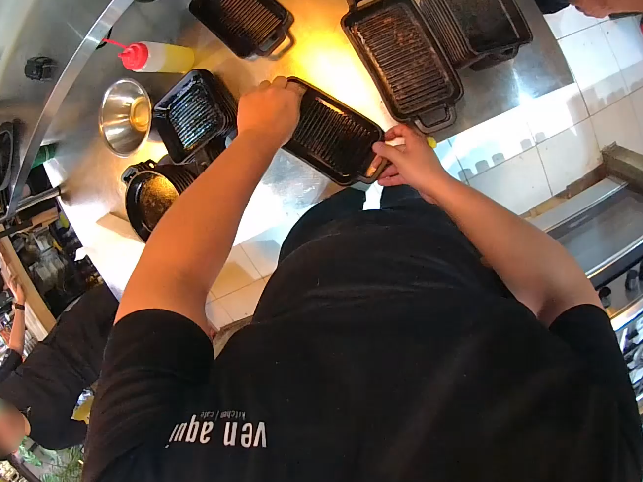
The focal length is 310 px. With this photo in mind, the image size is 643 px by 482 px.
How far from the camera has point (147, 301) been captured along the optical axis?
0.269m

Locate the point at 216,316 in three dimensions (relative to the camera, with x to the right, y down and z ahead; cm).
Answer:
(-63.6, 46.2, 174.2)

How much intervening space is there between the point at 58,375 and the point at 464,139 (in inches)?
80.25

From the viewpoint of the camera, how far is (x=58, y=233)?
1.430 m

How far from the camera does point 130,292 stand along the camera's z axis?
0.927ft

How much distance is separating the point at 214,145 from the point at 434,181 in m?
0.394

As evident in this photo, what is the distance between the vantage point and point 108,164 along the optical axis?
0.702m

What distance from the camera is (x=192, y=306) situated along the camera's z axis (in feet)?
0.984

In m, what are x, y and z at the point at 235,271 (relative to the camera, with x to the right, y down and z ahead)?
(-0.467, 0.167, 1.614)

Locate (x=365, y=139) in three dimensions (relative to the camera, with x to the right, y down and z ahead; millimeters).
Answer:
(86, -193, 550)

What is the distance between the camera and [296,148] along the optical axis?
0.585 m

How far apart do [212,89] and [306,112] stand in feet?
0.645

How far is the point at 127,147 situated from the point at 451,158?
47.66 inches

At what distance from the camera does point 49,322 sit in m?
1.029

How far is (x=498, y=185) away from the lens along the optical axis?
3.970 feet

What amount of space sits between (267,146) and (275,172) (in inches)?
7.40

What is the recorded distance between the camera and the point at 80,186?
2.509 feet
